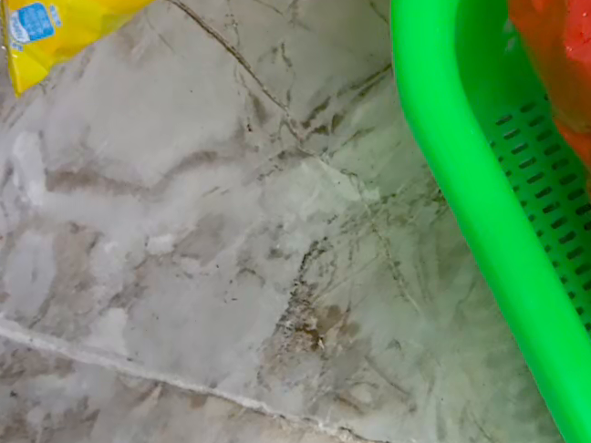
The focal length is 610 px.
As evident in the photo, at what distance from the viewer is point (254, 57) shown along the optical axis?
10.42 inches

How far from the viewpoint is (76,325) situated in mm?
242

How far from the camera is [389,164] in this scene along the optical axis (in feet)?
0.828

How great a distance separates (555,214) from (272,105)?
0.123 metres

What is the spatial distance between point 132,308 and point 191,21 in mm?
116

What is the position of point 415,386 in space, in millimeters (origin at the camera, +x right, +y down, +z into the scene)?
(47, 61, 232)

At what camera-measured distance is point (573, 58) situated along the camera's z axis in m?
0.171

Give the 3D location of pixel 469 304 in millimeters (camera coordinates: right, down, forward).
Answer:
(70, 32, 238)

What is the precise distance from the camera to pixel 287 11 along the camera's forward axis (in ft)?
0.883

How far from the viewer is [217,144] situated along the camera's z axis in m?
0.257

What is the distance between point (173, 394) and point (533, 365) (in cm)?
14.2

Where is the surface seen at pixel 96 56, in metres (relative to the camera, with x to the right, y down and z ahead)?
(-0.082, -0.063, 0.267)

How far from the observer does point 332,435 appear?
22.9cm

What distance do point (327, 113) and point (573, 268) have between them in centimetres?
11.5

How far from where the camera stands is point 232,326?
0.239m

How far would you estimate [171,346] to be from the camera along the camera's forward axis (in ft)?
0.783

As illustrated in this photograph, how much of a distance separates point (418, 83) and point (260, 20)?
127mm
